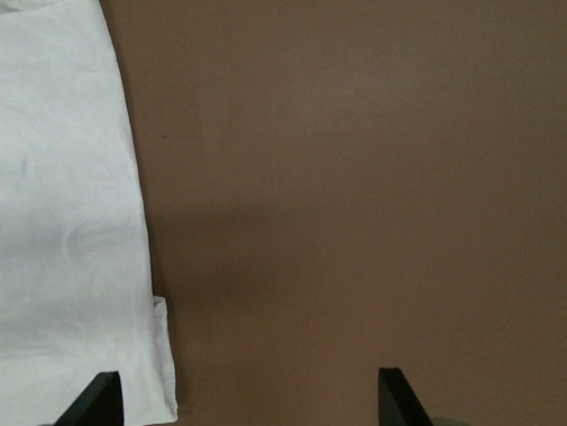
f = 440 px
[request] Taking depth into account, what's the distance between the spot at (207, 298) and the spot at (149, 25)? Use centimeters. Answer in JSON.
[reply] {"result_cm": 37.4}
[request] Where in the image do you see the brown table, and how far from the camera (in centimeters)? Answer in JSON.
[reply] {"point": [390, 148], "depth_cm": 58.0}
[request] Depth estimate for the cloth @ (30, 172), please. Use centimeters. Answer in JSON.
[reply] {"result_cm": 58.4}
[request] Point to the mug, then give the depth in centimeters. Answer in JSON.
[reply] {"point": null, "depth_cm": null}
[request] What's the depth of the spot at (253, 115) in this frame? Use centimeters. Answer in JSON.
[reply] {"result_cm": 57.7}
